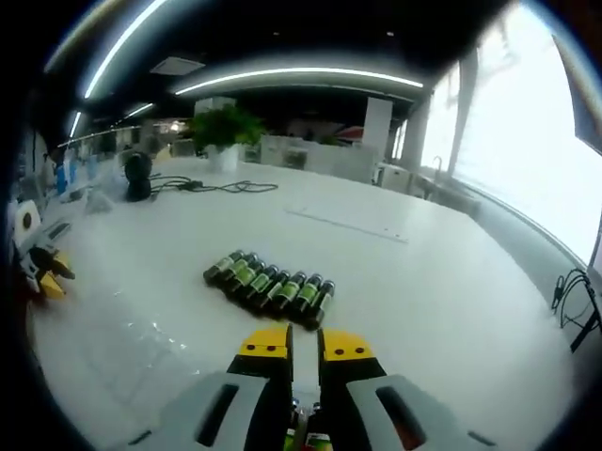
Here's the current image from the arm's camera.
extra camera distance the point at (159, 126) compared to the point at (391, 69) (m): 1.29
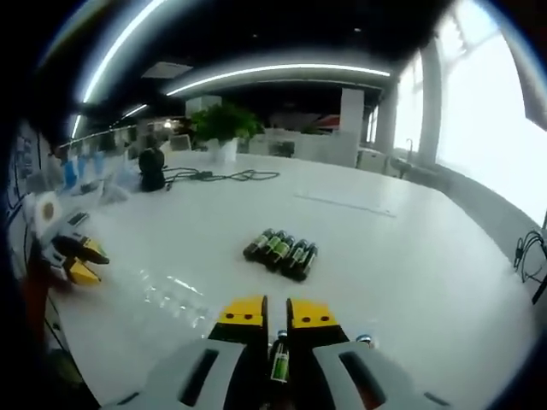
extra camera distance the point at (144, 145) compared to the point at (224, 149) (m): 3.34
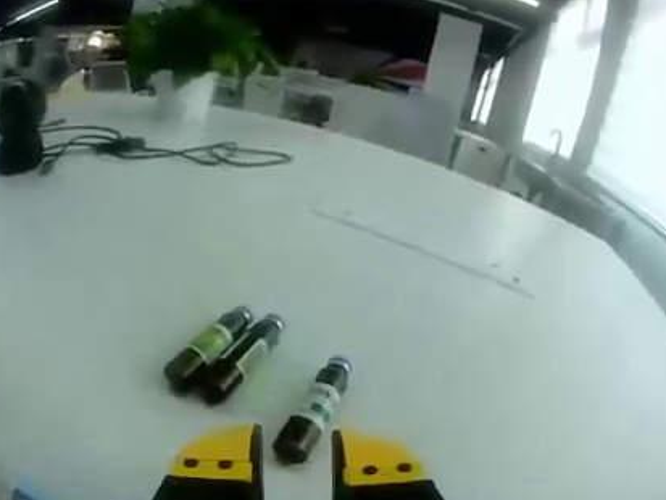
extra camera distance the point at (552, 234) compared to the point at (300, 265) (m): 0.34
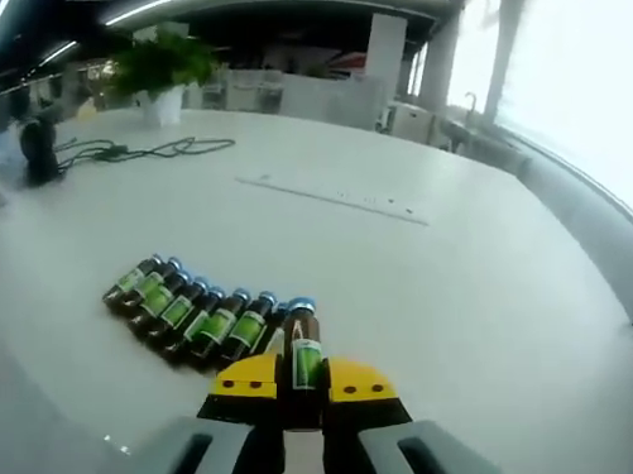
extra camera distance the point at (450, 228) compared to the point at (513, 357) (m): 0.19
